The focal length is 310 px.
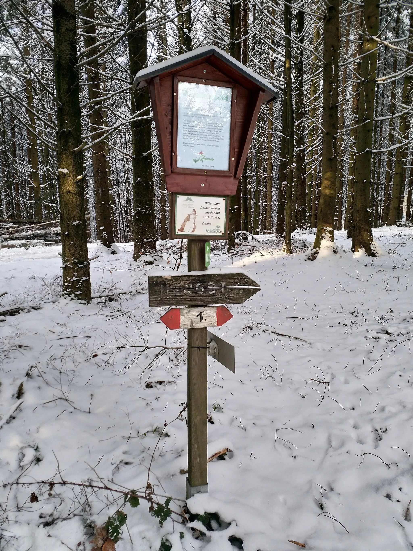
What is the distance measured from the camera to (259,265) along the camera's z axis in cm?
862

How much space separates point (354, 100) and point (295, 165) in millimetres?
4175

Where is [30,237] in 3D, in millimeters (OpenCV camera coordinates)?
(-6700, -1461, 11641)

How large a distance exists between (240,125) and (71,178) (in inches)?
144

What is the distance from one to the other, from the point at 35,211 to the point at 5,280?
468 inches

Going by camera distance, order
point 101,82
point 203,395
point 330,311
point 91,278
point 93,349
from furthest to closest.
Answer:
1. point 101,82
2. point 91,278
3. point 330,311
4. point 93,349
5. point 203,395

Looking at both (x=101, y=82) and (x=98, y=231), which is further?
(x=101, y=82)

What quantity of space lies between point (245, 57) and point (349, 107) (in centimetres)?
1006

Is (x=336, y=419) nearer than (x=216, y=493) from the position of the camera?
No

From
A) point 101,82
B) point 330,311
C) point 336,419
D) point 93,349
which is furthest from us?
point 101,82

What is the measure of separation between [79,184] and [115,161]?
21406 mm

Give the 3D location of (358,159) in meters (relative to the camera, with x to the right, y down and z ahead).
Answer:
(3.96, -3.02, 7.96)

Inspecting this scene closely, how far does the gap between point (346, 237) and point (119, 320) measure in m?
11.4

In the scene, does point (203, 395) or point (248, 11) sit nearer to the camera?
point (203, 395)

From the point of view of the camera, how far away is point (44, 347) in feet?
12.3

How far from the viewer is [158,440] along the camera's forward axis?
2.67 meters

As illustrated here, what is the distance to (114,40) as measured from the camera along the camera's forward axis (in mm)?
4332

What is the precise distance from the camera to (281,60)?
10383mm

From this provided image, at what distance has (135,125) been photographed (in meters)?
7.69

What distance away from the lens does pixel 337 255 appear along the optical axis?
7660mm

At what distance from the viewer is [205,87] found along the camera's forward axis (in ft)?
6.26

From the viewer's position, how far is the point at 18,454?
234 cm

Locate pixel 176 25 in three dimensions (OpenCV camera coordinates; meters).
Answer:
(-0.80, -6.72, 8.20)
